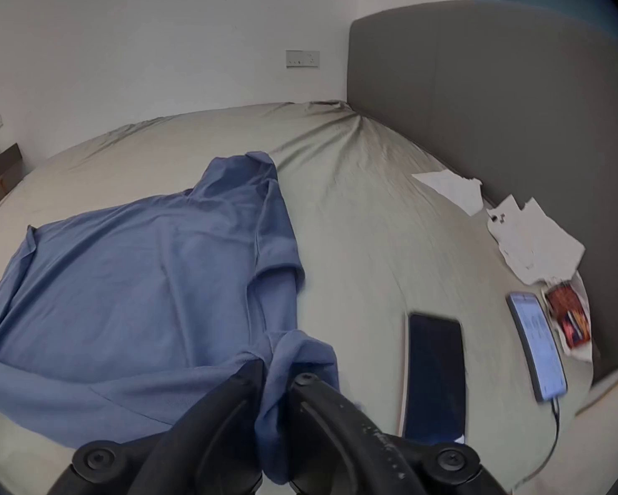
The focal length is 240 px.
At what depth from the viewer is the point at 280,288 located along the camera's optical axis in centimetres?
25.0

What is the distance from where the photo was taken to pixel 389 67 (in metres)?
0.694

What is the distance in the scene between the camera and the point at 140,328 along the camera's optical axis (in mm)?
199

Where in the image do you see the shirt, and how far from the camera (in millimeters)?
[141,285], 241 millimeters

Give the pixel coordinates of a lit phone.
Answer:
(536,343)

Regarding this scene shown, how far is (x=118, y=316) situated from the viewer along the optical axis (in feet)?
0.673

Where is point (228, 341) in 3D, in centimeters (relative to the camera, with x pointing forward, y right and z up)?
(19.7, -7.3, -8.6)

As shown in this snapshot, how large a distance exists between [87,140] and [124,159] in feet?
2.944

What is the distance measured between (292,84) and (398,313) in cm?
128.0

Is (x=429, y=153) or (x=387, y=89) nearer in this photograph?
(x=429, y=153)

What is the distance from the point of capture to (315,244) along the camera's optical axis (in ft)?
1.042

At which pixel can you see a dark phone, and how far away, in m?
(435, 372), 0.192 m

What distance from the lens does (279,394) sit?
8.0 centimetres

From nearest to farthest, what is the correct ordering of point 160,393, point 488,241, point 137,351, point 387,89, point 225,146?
1. point 160,393
2. point 137,351
3. point 488,241
4. point 225,146
5. point 387,89

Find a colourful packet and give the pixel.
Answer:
(570,321)

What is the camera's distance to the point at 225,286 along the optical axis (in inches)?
9.85

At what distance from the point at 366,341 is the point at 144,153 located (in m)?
0.791

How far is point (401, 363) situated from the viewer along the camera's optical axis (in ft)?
0.669

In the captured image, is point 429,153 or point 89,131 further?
point 89,131

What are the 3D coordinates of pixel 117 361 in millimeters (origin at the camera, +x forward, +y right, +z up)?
(159, -181, -109)

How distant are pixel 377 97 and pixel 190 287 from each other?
0.993m
